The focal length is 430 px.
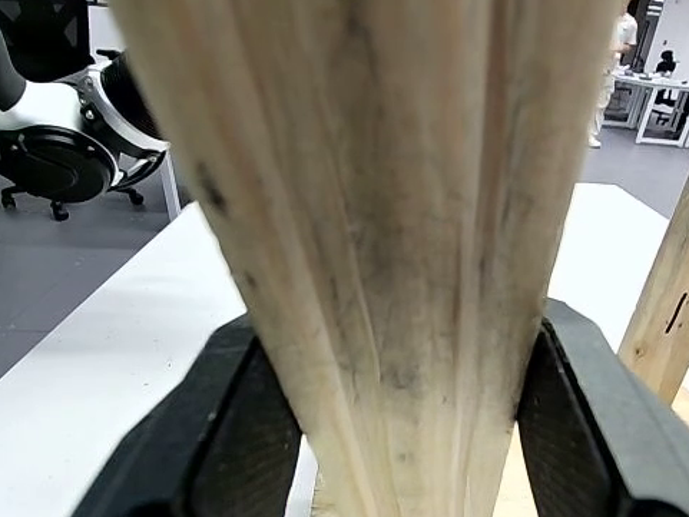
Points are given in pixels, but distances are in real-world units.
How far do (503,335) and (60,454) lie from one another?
11.41 inches

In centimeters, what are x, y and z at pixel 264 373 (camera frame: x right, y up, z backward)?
(-1.2, -1.8, -7.0)

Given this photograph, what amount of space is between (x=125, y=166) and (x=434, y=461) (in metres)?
0.36

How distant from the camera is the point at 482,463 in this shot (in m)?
0.08

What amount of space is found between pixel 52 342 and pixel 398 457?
363 mm

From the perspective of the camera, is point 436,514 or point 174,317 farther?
point 174,317

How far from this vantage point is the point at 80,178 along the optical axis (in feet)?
1.16

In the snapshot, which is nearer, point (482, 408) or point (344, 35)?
point (344, 35)

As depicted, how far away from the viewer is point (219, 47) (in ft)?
0.15

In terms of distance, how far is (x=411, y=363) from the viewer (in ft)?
0.22

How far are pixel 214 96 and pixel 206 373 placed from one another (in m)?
0.04

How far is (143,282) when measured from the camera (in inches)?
17.32

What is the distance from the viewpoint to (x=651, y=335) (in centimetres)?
21.8

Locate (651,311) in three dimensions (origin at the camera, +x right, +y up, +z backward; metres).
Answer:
(0.165, -0.028, -0.216)

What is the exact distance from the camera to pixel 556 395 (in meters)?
0.06

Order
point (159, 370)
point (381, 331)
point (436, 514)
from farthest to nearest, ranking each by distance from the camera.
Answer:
point (159, 370) > point (436, 514) > point (381, 331)

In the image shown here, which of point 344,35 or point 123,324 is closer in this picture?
point 344,35

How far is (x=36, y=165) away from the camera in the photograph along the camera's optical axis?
1.126 ft

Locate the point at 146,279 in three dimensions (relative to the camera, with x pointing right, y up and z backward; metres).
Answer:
(-0.187, -0.021, -0.443)

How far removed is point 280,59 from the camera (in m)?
0.05

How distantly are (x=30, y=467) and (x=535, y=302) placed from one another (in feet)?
0.99

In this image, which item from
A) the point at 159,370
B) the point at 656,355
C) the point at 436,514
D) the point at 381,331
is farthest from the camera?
the point at 159,370

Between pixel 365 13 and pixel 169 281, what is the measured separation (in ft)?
1.43
